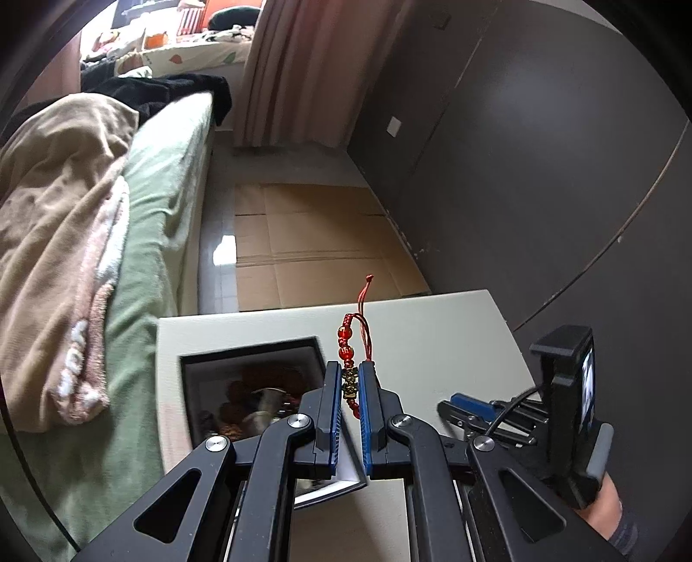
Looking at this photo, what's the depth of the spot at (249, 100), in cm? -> It's roughly 97.1 cm from the lens.
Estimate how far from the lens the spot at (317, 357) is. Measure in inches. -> Its depth is about 7.6 in.
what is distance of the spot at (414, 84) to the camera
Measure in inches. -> Maybe 33.8 in.
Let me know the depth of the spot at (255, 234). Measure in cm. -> About 91.2 cm from the camera.
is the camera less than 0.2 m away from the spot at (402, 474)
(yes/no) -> yes
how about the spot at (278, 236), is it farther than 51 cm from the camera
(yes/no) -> yes
